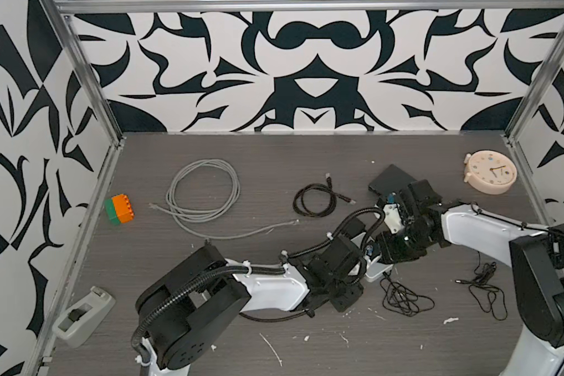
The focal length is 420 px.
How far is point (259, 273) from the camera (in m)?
0.581
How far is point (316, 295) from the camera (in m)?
0.693
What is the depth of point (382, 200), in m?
0.935
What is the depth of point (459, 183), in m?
1.133
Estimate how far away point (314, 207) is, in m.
1.070
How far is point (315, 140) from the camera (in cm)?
126.5
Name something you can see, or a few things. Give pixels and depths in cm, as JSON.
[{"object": "orange green toy block", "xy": [118, 208], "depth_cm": 105.5}, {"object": "grey coiled ethernet cable", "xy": [184, 216], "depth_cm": 104.9}]
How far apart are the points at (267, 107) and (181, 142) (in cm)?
28.6
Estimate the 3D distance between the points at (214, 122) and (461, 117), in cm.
74.4
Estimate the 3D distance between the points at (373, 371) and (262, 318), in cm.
24.5
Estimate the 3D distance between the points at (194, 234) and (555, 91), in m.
1.003
